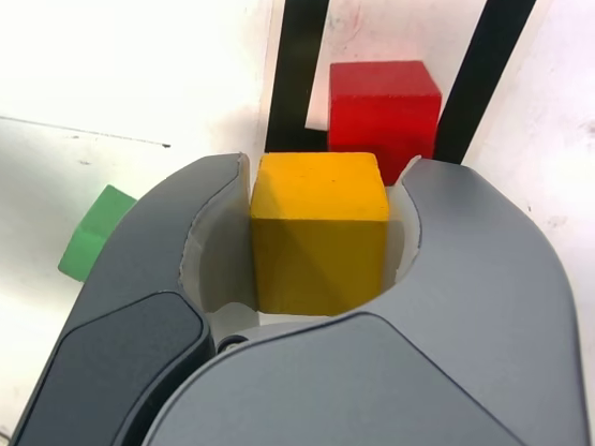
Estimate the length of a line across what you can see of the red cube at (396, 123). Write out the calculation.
True size: about 3.9 cm
Edge pixels: (329, 123), (436, 123)
Size in pixels = 436 - 329 = 107 px
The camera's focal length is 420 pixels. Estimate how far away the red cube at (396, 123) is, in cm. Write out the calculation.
Depth = focal length * true size / size in pixels = 420 * 3.9 / 107 = 15.3 cm
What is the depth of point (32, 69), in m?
0.210
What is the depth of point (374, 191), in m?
0.123
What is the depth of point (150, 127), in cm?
21.9
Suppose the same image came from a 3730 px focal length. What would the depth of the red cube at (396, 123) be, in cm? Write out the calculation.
Depth = focal length * true size / size in pixels = 3730 * 3.9 / 107 = 136.0 cm
